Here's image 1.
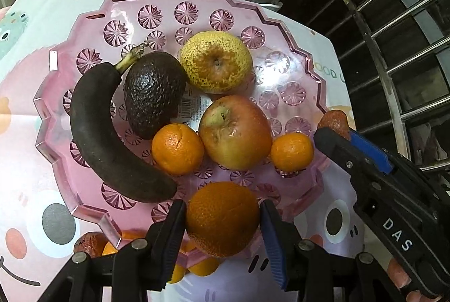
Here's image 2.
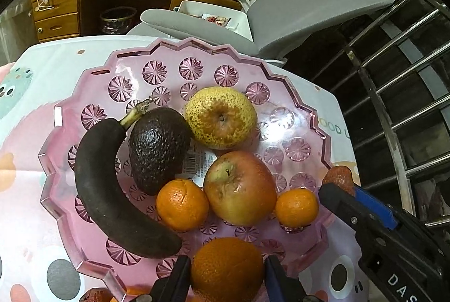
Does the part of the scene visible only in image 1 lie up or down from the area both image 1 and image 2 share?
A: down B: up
A
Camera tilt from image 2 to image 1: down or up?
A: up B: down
B
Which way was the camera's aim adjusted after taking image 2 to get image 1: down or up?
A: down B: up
A
